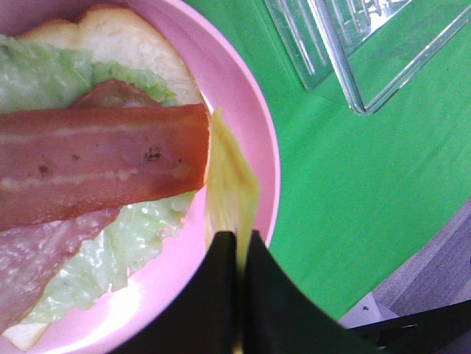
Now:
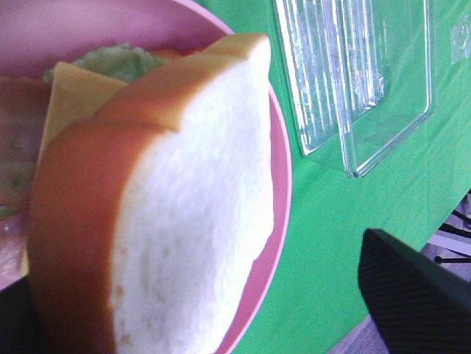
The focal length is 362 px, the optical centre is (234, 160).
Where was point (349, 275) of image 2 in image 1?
[398, 206]
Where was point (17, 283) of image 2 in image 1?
on the gripper
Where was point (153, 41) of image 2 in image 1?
[31, 15]
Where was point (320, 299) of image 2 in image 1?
[360, 237]
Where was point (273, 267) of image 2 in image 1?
[268, 232]
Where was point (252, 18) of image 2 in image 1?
out of view
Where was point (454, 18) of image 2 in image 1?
out of view
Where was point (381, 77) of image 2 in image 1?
out of view
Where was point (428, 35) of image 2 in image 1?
out of view
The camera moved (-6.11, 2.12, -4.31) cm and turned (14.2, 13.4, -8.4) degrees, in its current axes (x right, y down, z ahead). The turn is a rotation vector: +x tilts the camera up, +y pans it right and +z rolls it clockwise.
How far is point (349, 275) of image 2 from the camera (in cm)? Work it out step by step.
Match in image 1: (398, 206)
Lens distortion: small
Without the rotation = (398, 206) rotated by (-14.2, -13.4, 8.4) degrees = (297, 313)
Disparity in x = 297 - 349 = -52 px
Pixels from centre = 297 - 234 = 63 px
Depth = (focal length × move right - pixels from centre × move ahead) / disparity = (362 × (-6.11) - 63 × (-4.31)) / (-52) = (-2211.82 - (-271.53)) / (-52) = -1940.29 / (-52) = 37.3 cm
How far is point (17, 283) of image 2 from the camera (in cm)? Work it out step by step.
Match in image 1: it moves with the camera, so can't triangulate
Depth ≈ 8.6 cm
